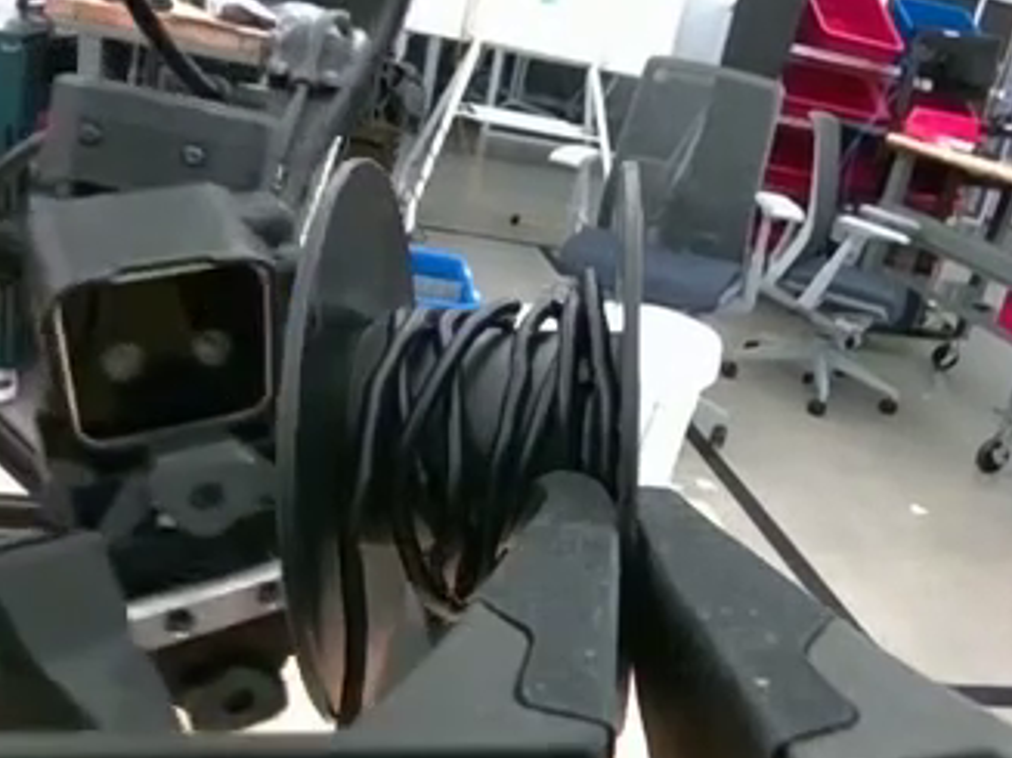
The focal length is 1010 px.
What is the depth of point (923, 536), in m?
2.840
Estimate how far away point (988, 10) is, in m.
4.875
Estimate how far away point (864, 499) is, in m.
2.986
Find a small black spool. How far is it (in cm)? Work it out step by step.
Pixel: (348, 589)
Edge pixels: (276, 441), (635, 445)
Span in pixels = √((635 − 276)² + (445 − 441)²) = 359 px
Actual span ≈ 3.9 cm
Distance from the camera = focal length × actual span ÷ span in pixels = 1010 × 3.9 ÷ 359 = 11.0 cm
